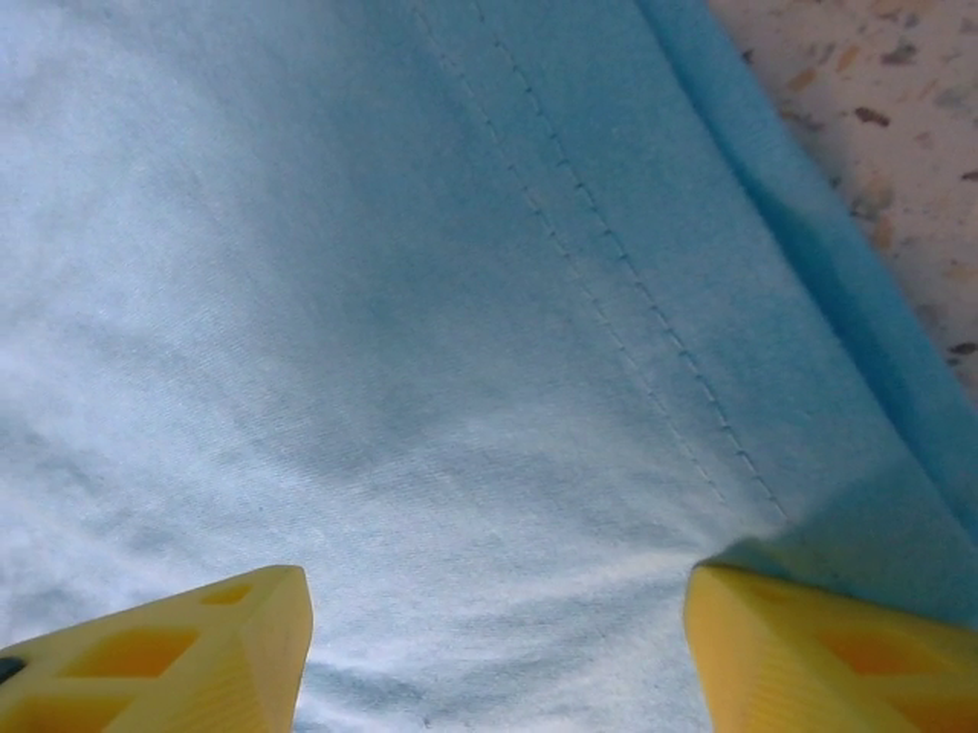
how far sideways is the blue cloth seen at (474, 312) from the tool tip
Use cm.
0.4 cm to the left
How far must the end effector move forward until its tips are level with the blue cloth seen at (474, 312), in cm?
1.6 cm
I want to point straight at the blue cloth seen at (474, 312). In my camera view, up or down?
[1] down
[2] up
2
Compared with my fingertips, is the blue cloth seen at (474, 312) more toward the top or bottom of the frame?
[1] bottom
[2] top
2
